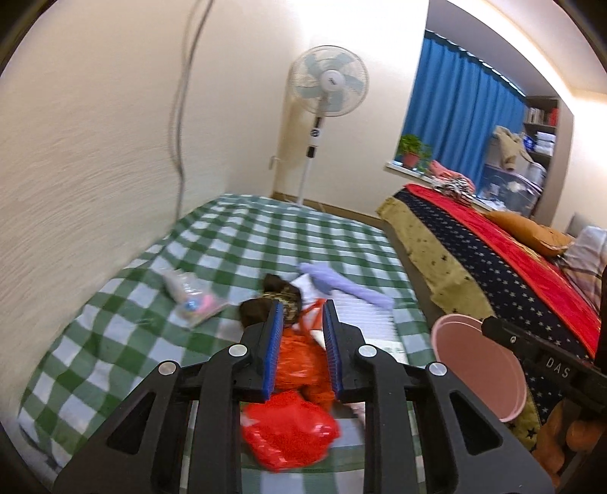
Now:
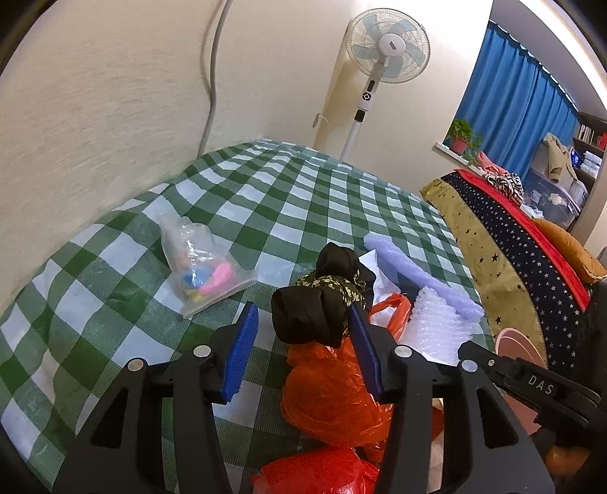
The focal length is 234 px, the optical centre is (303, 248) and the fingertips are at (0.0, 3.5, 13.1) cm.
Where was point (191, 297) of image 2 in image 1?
[191, 317]
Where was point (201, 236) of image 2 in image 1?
[191, 280]
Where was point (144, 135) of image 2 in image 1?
[136, 212]
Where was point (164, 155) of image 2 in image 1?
[153, 224]
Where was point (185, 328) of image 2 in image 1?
[189, 335]
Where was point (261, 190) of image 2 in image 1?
[227, 242]
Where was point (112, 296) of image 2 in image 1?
[142, 321]
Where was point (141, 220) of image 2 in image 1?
[150, 273]
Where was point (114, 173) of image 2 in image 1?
[120, 241]
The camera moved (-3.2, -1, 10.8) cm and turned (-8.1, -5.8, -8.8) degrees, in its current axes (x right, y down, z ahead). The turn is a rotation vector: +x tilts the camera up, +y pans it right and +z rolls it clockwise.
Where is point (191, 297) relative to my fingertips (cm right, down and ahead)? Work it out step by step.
Match in image 1: (191, 317)
Lens distortion: too large to triangulate
Depth: about 14.7 cm
Right of the camera: about -7.8 cm
Down from the camera: about 3.4 cm
Offset = (right, down, depth) - fingertips = (-7.8, 3.4, 14.7) - (0.0, 3.5, 13.1) = (-7.8, -0.1, 1.6) cm
Is that point where the fingertips would close? no
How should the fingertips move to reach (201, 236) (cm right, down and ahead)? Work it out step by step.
Match in image 1: (191, 280)
Lens distortion: too large to triangulate
Depth: about 16.5 cm
Right of the camera: about -7.7 cm
Down from the camera: about -0.9 cm
Offset = (right, down, depth) - fingertips = (-7.7, -0.9, 16.5) - (0.0, 3.5, 13.1) = (-7.7, -4.4, 3.4) cm
Is that point where the fingertips would close? no
